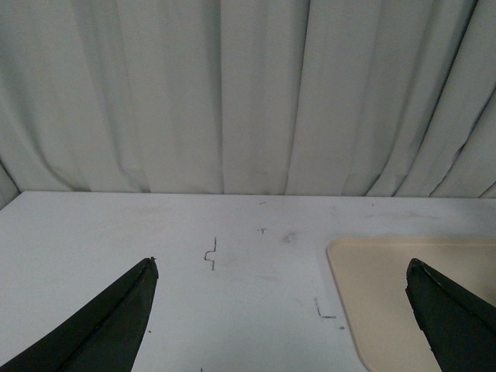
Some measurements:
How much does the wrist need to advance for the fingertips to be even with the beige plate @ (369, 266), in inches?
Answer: 10.1 inches
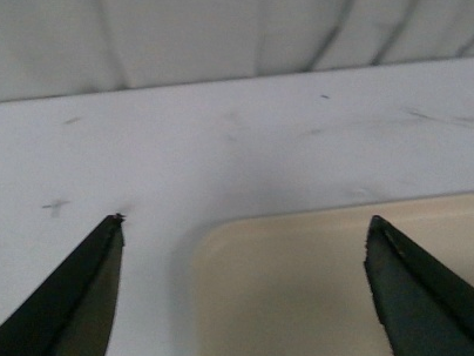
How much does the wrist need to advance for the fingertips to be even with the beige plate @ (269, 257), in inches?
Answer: 5.5 inches
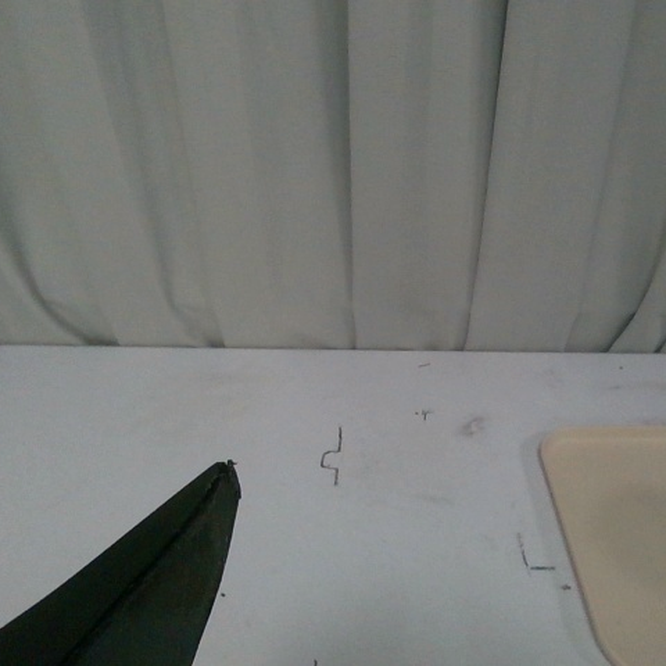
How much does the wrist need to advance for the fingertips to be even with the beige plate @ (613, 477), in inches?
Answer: 10.2 inches
